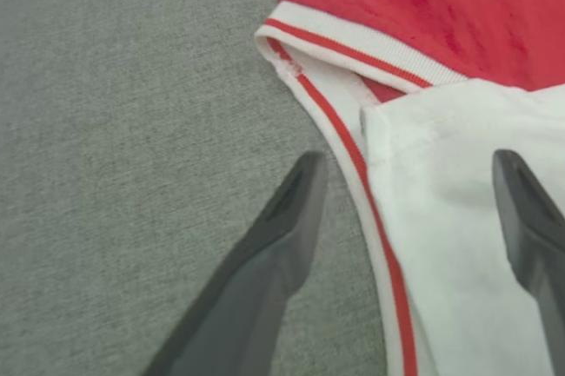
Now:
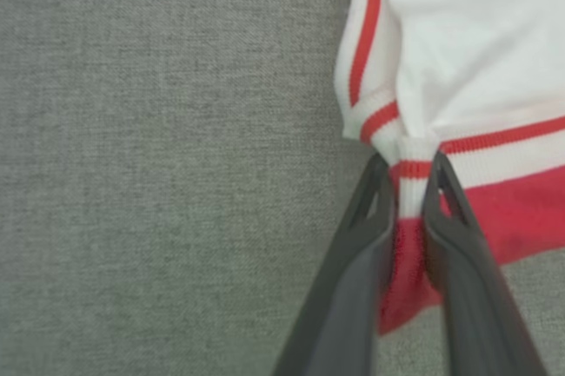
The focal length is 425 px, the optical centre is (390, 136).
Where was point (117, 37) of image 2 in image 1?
out of view
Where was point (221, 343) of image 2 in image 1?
out of view
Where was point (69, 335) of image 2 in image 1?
out of view
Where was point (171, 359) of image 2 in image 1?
out of view
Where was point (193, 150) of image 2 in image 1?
out of view
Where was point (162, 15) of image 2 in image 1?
out of view
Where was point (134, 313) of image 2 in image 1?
out of view
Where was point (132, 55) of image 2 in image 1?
out of view
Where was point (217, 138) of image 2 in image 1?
out of view
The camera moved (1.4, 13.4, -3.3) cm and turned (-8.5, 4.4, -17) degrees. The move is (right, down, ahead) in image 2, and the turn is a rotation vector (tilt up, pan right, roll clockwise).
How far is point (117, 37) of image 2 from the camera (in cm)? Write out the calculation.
Same point in image 1: out of view, so can't triangulate
Depth by eye ≈ 13.3 cm
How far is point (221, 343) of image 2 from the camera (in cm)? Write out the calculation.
Same point in image 1: out of view, so can't triangulate
Depth by eye ≈ 12.4 cm
